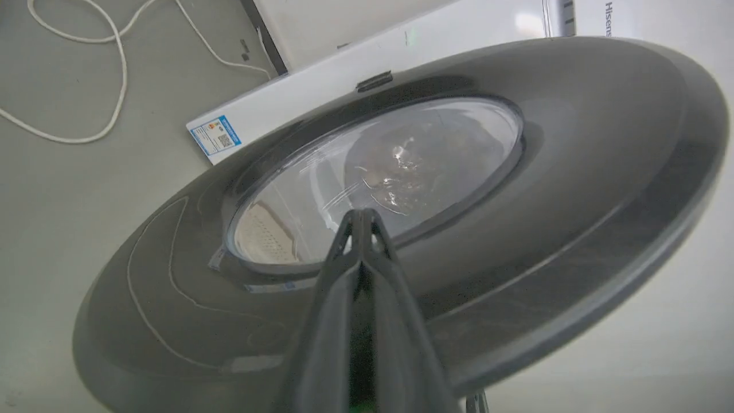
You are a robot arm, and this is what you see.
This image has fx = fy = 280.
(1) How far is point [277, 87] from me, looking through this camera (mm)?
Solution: 596 millimeters
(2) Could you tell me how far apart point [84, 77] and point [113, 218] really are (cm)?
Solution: 26.4 centimeters
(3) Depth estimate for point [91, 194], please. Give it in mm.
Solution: 464 millimeters
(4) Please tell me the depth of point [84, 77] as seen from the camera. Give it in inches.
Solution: 19.0 inches
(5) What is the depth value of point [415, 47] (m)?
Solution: 0.549 meters
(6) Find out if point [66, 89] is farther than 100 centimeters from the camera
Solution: No
